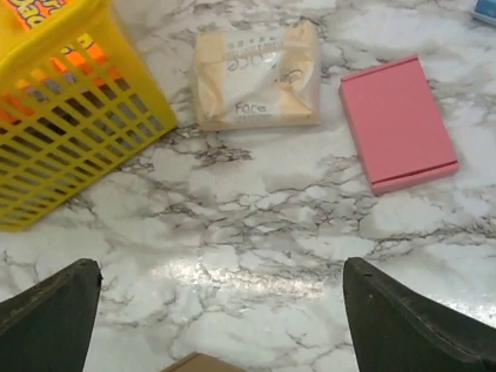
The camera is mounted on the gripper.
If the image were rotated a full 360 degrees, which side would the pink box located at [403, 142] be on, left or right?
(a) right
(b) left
a
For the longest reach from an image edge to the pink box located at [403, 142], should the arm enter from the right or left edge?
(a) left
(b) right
a
